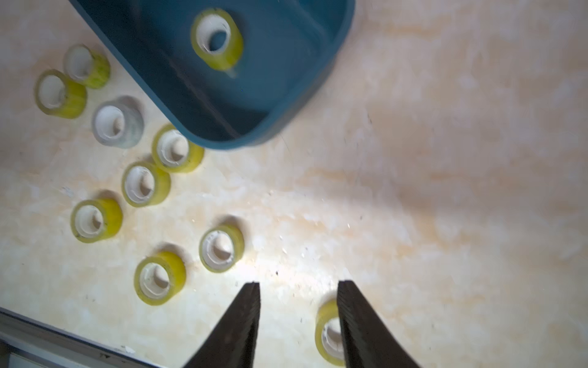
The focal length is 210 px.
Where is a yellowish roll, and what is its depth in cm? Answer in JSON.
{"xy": [176, 154], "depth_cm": 23.6}
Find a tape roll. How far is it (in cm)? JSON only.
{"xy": [96, 215], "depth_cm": 24.7}
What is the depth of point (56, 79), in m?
0.240
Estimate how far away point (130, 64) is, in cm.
17.1
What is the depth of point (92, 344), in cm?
24.5
